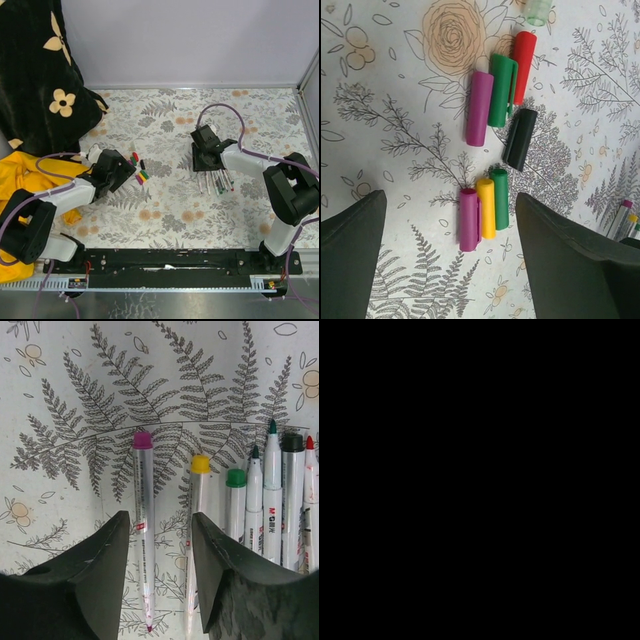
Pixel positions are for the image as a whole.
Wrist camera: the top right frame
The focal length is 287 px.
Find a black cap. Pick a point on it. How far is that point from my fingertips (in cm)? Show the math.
Where the fingertips would meet: at (452, 198), depth ~ 14.9 cm
Black cap: at (520, 140), depth ~ 18.7 cm
Forward = object depth - fingertip depth = 18.7 - 14.9 = 3.8 cm
Right of the fingertips ~ 4.4 cm
Down from the fingertips ~ -3.4 cm
Straight-line distance = sqrt(forward**2 + right**2 + down**2) = sqrt(3.8**2 + 4.4**2 + (-3.4)**2) = 6.7 cm
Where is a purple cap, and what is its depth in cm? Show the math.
Pixel: (479, 109)
Opposite edges: (475, 146), (483, 71)
Size in the image = sqrt((483 - 475)**2 + (146 - 71)**2) = 75 px
Real size ~ 4.2 cm
Depth = focal length * real size / size in the image = 287 * 4.2 / 75 = 16.1 cm
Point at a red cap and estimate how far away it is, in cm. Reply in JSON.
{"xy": [522, 67], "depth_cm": 16.9}
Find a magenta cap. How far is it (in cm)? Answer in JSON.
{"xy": [469, 219], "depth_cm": 18.0}
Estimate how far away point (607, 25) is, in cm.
21.7
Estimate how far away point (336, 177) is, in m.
0.137
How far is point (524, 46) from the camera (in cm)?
16.6
